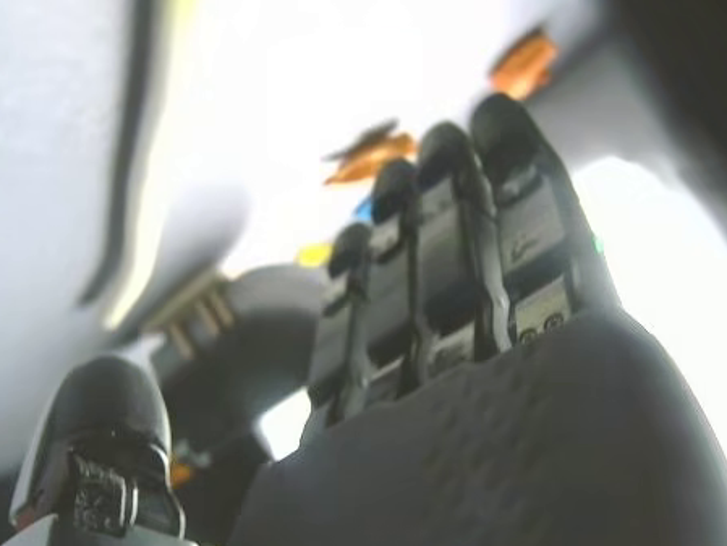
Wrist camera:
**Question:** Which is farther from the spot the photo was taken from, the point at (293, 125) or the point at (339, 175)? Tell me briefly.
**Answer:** Probably the point at (339, 175).

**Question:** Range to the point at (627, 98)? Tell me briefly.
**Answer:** About 19.3 inches.

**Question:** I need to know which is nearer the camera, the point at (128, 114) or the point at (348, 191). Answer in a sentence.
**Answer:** Pretty sure it's the point at (128, 114).

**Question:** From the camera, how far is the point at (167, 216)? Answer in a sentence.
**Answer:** The depth is 13.8 inches.

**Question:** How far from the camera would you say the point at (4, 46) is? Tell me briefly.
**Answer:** Around 7.7 inches.

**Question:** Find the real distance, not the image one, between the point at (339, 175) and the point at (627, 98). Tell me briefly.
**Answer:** Just about 11.2 inches.

